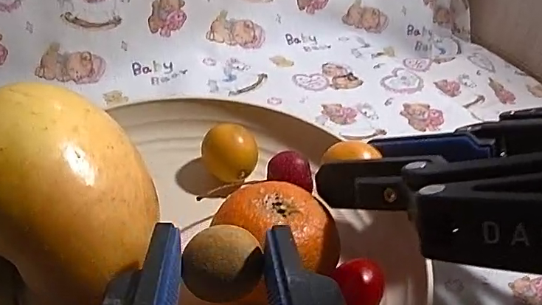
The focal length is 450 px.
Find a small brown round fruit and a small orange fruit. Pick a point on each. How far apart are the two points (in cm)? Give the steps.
Small brown round fruit: at (221, 264), depth ≈ 12.0 cm
Small orange fruit: at (350, 152), depth ≈ 17.1 cm
Offset in the image plane ≈ 5.8 cm
Depth offset = 17.1 - 12.0 = 5.1 cm
Distance = √(offset in the image plane² + depth offset²) = √(5.8² + 5.1²) = 7.7 cm
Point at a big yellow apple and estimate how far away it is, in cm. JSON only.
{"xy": [32, 200], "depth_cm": 11.5}
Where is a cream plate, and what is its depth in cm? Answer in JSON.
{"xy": [161, 130], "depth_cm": 24.9}
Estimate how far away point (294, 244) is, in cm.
10.9
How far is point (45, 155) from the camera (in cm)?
12.1
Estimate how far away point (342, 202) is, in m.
0.164
